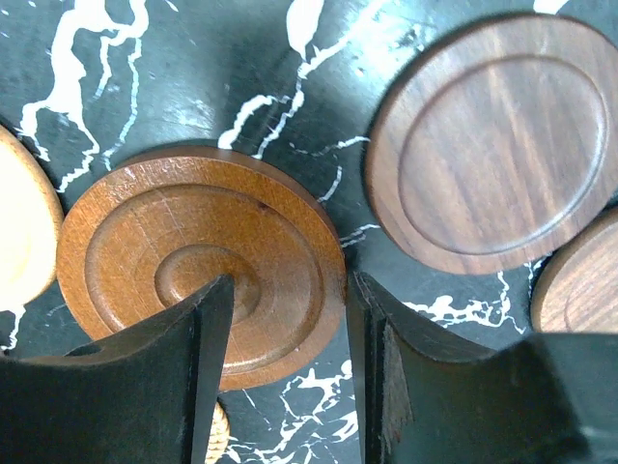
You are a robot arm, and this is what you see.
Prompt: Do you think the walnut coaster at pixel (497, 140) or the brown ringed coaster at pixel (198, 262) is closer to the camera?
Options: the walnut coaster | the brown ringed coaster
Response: the walnut coaster

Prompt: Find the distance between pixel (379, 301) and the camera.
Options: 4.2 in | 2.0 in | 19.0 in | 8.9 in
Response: 4.2 in

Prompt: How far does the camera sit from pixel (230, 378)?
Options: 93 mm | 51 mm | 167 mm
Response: 167 mm

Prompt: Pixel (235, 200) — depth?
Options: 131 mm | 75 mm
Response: 131 mm

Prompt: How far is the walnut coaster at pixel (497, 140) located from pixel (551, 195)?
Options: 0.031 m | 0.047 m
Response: 0.031 m

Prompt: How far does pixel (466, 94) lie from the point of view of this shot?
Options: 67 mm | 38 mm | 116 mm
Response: 116 mm

